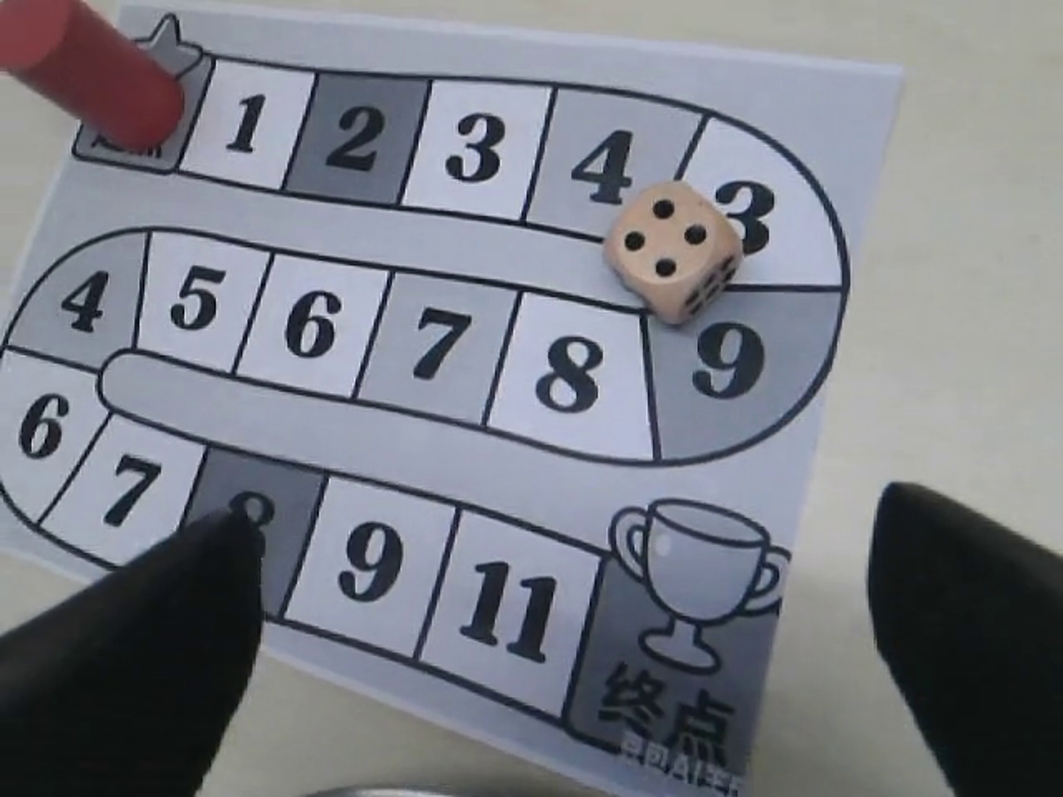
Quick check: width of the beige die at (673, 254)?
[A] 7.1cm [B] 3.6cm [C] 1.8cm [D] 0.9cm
B
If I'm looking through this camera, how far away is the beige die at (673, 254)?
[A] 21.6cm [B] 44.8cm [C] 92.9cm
A
